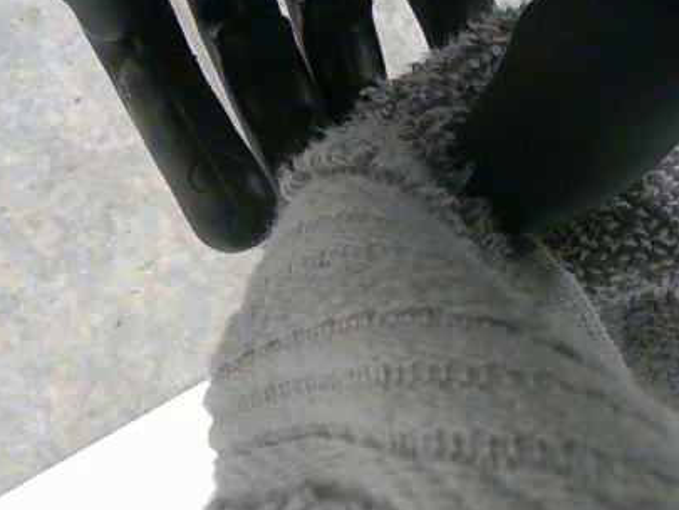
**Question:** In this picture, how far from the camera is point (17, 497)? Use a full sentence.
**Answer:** Relative to the camera, point (17, 497) sits at a depth of 68.5 cm.

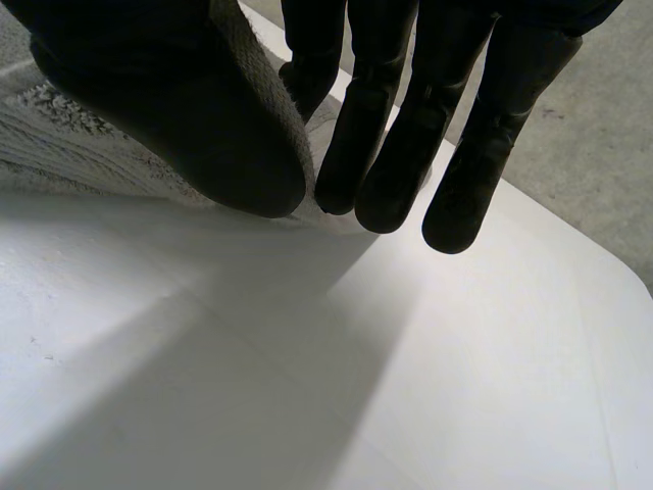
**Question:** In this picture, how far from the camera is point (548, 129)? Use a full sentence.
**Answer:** Relative to the camera, point (548, 129) sits at a depth of 55.9 cm.

